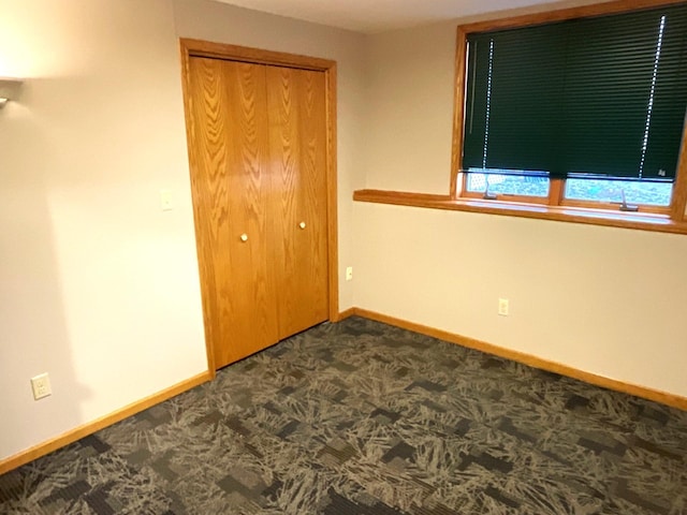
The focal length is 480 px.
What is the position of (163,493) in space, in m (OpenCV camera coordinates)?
(-0.76, 1.00, 2.02)

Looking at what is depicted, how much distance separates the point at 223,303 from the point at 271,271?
0.43 m

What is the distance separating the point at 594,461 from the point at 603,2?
2.37 meters

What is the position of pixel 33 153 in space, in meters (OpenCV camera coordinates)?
(-1.34, -0.45, 2.05)

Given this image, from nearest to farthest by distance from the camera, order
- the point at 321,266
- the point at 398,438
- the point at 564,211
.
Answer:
1. the point at 398,438
2. the point at 564,211
3. the point at 321,266

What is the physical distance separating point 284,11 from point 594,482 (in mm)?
2933

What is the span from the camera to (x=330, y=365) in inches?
123

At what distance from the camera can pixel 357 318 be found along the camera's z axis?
3947 mm

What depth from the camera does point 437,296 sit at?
3.48 m

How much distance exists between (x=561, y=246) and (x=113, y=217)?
98.7 inches

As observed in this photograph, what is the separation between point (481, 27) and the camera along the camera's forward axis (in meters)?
3.03

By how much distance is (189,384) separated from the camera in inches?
112

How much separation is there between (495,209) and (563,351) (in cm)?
98

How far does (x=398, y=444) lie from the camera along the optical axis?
2320mm

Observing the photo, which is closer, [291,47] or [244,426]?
[244,426]

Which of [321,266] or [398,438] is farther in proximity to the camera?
[321,266]

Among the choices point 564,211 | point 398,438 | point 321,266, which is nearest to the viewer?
point 398,438

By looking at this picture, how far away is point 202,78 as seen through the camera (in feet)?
8.72

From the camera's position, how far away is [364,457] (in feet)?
7.31

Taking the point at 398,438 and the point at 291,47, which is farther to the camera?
the point at 291,47

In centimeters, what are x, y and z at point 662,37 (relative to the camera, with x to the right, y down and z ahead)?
(166, -115, 248)

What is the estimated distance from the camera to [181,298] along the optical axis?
108 inches

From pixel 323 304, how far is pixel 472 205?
4.56ft
